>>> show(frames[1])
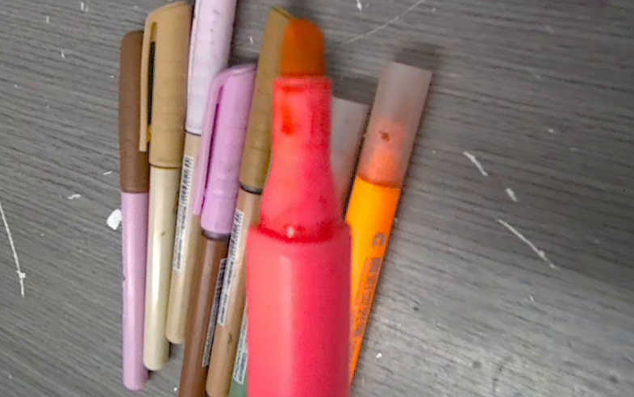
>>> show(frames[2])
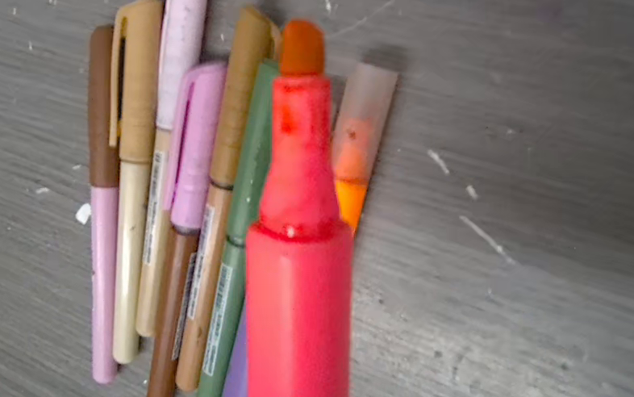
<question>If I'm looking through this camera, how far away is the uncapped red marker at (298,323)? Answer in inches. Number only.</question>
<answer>2.8</answer>
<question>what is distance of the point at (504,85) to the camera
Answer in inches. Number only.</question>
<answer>6.6</answer>
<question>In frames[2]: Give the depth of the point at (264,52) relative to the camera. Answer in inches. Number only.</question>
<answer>7.2</answer>
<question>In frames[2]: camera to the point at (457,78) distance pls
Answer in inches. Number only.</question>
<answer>6.7</answer>
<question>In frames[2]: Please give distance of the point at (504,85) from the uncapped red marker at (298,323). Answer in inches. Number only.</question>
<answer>4.8</answer>
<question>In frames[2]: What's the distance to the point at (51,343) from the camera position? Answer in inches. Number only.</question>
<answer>9.8</answer>
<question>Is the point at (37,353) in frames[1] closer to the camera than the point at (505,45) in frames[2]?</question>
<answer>No</answer>
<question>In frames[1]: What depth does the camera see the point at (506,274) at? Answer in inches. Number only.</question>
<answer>6.8</answer>
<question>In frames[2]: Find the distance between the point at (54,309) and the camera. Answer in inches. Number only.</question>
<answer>9.6</answer>
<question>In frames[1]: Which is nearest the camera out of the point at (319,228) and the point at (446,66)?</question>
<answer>point at (319,228)</answer>
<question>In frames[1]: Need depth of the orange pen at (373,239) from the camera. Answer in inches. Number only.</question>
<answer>6.9</answer>
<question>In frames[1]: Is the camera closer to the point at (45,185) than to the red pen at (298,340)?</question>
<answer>No</answer>
